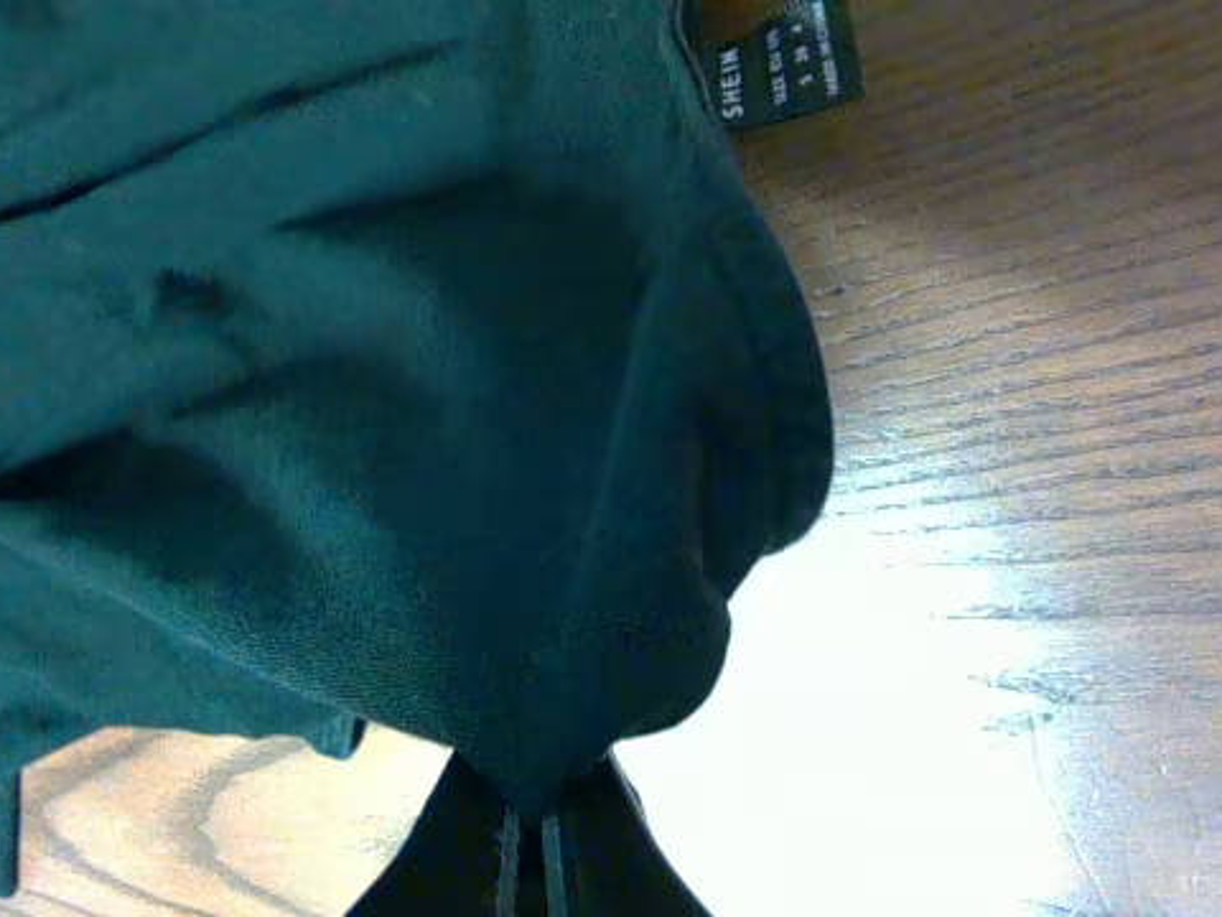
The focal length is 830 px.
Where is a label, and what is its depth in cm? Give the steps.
Pixel: (785, 72)
Opposite edges: (711, 83), (853, 42)
Span in the image = sqrt((853 - 711)^2 + (83 - 42)^2) = 148 px
Physical span: about 2.7 cm
Depth = focal length * physical span / span in the image = 830 * 2.7 / 148 = 15.1 cm
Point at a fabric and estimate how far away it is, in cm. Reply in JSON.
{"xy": [276, 390], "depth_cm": 22.6}
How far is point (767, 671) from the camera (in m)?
0.191
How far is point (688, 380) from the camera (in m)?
0.161
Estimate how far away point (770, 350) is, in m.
0.164
